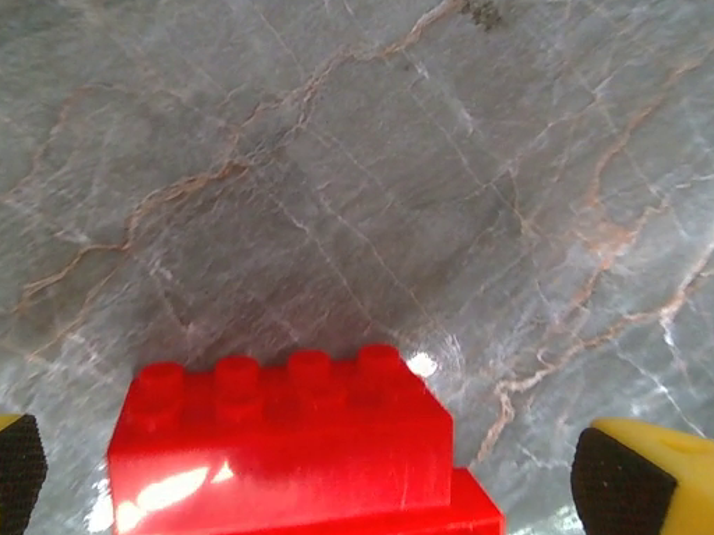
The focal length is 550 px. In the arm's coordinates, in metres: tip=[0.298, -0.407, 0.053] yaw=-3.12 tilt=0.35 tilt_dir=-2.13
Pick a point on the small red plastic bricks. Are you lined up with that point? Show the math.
Small red plastic bricks: pixel (280, 440)
Spot straight below the gripper: (301, 424)
Gap right in the image ≈ -0.004 m
Gap up in the image ≈ -0.003 m
Image right, in the arm's axes = (cos(yaw), sin(yaw)) = (cos(-3.12), sin(-3.12)) = (-1.000, -0.022)
Image up, in the arm's axes = (-sin(yaw), cos(yaw)) = (0.022, -1.000)
Move = gap right × image right + gap up × image up = -0.004 × (-1.000, -0.022) + (-0.003) × (0.022, -1.000) = (0.004, 0.003) m
Target = tip + move = (0.298, -0.407) + (0.004, 0.003) = (0.302, -0.404) m
Distance to move = √(0.004² + 0.003²) = 0.005 m
Lined up (within 0.02 m)? 0.005 < 0.02, so yes
